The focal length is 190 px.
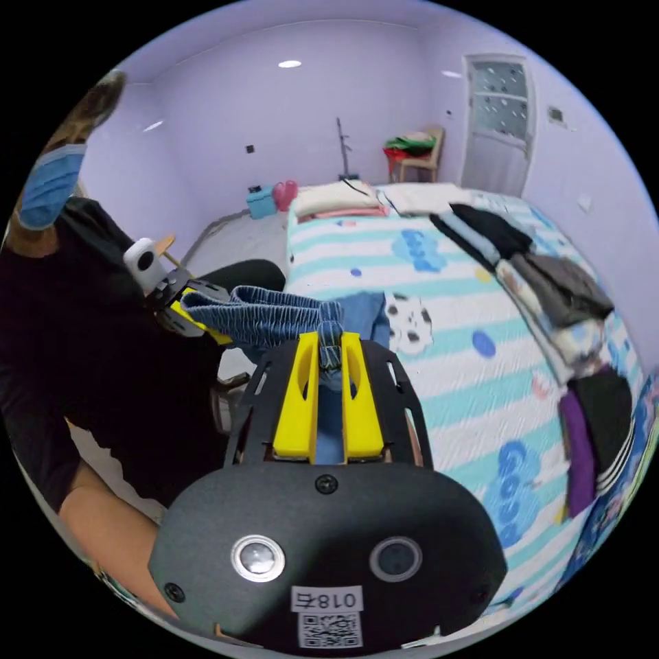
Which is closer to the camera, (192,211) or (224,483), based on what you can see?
(224,483)

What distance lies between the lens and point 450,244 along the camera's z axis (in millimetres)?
508

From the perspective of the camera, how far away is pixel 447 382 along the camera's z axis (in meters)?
0.30

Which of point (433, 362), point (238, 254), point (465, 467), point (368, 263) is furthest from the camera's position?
point (238, 254)

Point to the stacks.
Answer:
[548,288]

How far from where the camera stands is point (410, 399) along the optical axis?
7.5 centimetres

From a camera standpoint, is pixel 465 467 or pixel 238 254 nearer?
pixel 465 467

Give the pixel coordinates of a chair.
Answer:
(430, 165)

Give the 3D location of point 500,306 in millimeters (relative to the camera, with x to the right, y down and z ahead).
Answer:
(434, -71, 365)

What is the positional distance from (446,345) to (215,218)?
311.3cm

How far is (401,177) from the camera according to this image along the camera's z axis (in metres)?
1.57

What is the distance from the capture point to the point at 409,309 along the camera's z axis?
0.40 metres

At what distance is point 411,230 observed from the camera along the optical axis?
559mm

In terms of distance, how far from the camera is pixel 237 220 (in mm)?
2248

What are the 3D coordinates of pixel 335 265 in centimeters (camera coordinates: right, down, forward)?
(2.1, -18.7, 50.0)

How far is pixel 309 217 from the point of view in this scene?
0.66 metres

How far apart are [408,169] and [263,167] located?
5.457 ft

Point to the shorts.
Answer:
[264,315]

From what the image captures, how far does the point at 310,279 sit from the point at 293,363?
1.399 feet

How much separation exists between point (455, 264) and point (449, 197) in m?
0.42
